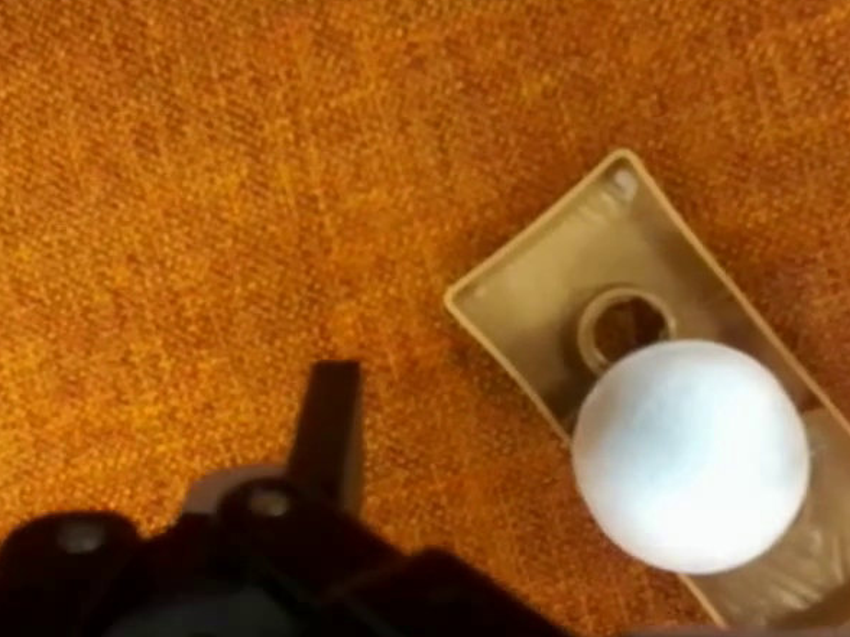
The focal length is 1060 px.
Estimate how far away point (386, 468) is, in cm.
19.8
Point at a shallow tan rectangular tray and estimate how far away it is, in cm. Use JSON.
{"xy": [836, 540], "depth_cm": 18.7}
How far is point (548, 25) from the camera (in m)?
0.190
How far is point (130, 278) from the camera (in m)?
0.200
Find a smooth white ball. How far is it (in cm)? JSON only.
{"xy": [691, 457], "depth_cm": 15.9}
